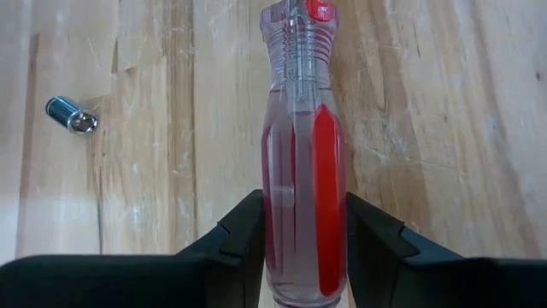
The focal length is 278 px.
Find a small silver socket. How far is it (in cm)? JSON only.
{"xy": [70, 115], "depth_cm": 16.1}
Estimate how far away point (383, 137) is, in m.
0.111
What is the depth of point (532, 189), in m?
0.092
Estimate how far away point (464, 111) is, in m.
0.101
